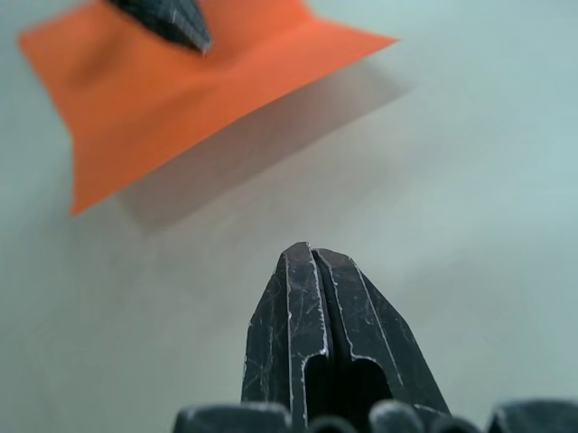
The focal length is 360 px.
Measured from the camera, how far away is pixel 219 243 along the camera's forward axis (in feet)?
0.489

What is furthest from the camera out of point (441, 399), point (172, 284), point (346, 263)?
point (172, 284)

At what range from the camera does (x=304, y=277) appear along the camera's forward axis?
7.2 cm

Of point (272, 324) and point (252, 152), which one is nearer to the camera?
point (272, 324)

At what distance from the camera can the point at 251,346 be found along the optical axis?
0.203ft

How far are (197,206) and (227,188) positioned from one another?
15 mm

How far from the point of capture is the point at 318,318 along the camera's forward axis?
0.208 feet

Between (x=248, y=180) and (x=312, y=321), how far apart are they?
10.1cm

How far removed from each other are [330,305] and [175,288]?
0.094 meters

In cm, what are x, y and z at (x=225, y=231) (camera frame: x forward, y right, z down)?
(15.0, -2.7, 0.7)

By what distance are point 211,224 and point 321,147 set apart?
0.191 ft

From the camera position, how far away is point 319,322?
0.205 ft

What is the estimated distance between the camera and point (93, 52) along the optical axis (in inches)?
6.87

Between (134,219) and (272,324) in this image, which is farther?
(134,219)

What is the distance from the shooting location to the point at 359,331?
6.2 cm

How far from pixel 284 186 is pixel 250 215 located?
0.064 ft

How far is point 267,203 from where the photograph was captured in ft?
0.501

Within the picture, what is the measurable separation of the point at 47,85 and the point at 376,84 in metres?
0.159

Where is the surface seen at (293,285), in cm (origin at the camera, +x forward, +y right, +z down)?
(6.9, 0.1, 1.4)

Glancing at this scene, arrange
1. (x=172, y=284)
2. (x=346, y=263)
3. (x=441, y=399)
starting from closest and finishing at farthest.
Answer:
(x=441, y=399) → (x=346, y=263) → (x=172, y=284)

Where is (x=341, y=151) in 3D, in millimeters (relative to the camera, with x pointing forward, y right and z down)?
(156, 23, -28)

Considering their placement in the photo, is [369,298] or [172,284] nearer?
[369,298]

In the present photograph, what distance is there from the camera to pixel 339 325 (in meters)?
0.063
